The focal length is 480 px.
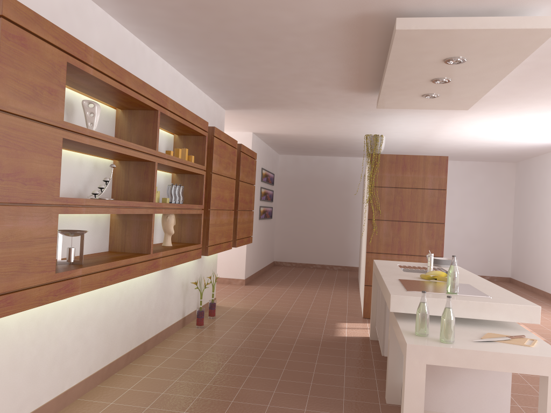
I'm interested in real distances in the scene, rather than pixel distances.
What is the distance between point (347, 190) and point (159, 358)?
726cm

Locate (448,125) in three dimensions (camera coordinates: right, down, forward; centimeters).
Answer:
(230, -108, 635)

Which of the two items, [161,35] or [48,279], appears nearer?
[48,279]

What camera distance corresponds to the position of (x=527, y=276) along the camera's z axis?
9.03 metres

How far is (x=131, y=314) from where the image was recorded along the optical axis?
3.73 meters

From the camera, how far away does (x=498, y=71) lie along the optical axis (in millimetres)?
3504

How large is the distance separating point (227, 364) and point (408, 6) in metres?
2.89

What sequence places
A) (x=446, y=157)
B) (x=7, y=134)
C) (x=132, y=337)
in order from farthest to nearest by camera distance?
(x=446, y=157) → (x=132, y=337) → (x=7, y=134)

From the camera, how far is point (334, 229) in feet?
34.5

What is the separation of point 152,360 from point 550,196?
727 centimetres

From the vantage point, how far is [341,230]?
34.5 ft

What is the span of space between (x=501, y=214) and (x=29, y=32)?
391 inches

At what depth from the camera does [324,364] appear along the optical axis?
156 inches

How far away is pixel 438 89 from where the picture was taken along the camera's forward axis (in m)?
4.07

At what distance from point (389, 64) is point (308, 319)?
3.20 meters

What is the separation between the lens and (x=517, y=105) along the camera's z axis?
504 cm

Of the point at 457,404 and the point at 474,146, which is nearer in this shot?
the point at 457,404

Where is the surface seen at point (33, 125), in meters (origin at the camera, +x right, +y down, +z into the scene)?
(-0.98, -0.33, 1.92)

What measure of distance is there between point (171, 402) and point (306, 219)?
25.5 ft

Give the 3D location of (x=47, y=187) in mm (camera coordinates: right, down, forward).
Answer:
(-971, -79, 2033)

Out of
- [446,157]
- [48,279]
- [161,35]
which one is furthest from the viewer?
[446,157]

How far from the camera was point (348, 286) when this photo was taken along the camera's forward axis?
8.25 meters

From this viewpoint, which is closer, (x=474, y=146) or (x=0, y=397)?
(x=0, y=397)
